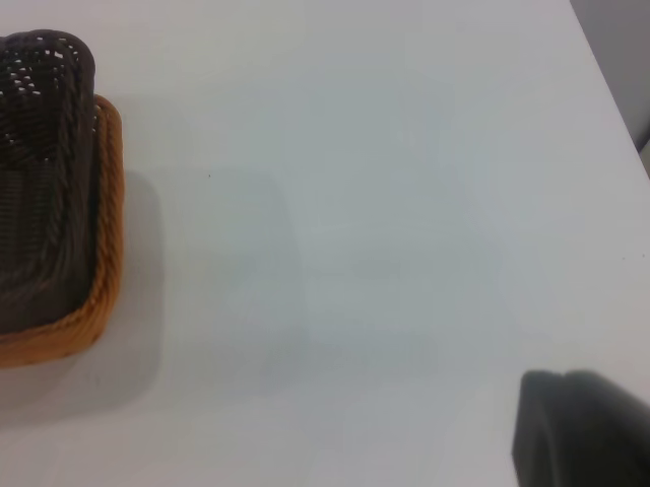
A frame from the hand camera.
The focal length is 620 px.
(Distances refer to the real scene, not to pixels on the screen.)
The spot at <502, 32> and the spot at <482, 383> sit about 14 inches from each other.
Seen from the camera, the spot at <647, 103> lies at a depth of 35 inches.
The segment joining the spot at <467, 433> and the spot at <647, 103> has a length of 28 inches.
